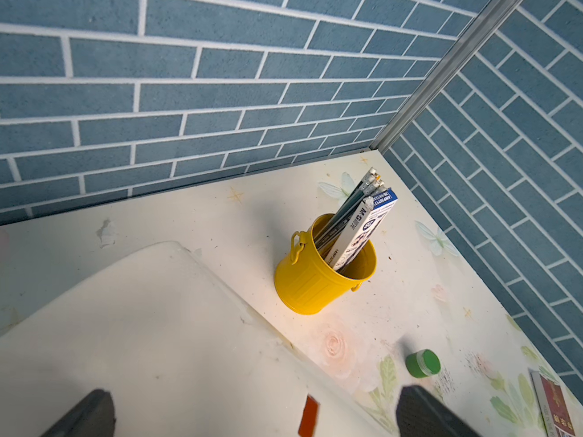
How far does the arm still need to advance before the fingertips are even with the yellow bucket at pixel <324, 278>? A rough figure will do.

0.24 m

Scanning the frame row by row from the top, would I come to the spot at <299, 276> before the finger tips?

yes

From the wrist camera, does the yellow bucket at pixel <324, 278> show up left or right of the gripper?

right

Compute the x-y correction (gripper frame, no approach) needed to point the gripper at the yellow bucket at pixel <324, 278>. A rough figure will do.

0.08 m to the right / 0.14 m down

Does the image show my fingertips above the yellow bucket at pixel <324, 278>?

no

